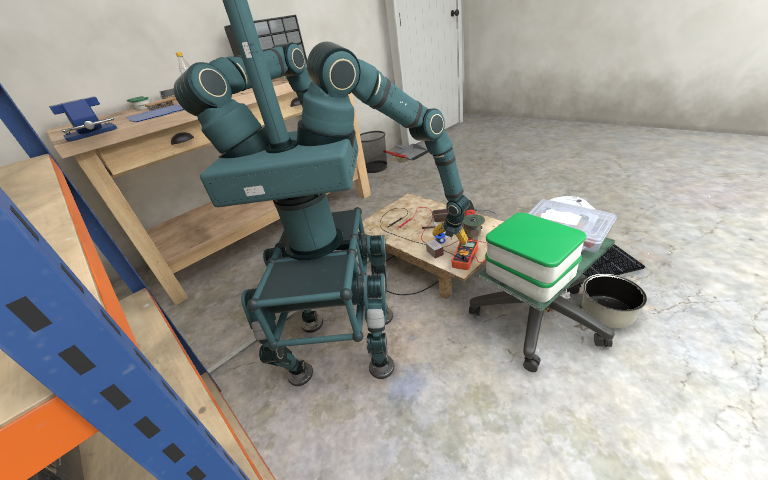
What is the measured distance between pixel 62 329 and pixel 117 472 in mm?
591

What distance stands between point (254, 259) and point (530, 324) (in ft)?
5.112

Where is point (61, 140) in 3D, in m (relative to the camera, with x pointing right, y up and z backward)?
(-1.263, 0.390, -1.314)

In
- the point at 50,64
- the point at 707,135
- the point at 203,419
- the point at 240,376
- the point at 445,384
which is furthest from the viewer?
the point at 707,135

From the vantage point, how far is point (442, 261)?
143.1 centimetres

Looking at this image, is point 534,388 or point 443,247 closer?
point 534,388

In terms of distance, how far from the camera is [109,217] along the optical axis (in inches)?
75.64

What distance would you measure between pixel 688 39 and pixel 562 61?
86.4 cm

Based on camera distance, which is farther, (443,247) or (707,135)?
(707,135)

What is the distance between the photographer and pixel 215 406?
65.3 centimetres

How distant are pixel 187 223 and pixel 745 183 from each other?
10.721 ft

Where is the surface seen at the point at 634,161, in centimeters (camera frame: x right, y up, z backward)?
(175.8, 55.1, -235.4)

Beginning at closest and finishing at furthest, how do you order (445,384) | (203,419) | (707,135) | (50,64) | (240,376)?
1. (203,419)
2. (445,384)
3. (240,376)
4. (50,64)
5. (707,135)

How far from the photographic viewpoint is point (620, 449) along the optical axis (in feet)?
3.095

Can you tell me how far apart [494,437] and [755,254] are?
58.03 inches

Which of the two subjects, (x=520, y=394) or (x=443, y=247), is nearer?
(x=520, y=394)

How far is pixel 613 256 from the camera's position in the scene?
156.8cm

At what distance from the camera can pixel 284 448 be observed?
1.080m

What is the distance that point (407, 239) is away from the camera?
1.602m

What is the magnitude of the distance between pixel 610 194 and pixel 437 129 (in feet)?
5.094

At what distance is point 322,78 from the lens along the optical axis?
2.721 feet

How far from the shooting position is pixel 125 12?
1706 millimetres

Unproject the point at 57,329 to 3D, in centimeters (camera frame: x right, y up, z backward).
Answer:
(-17.9, -4.9, -18.4)
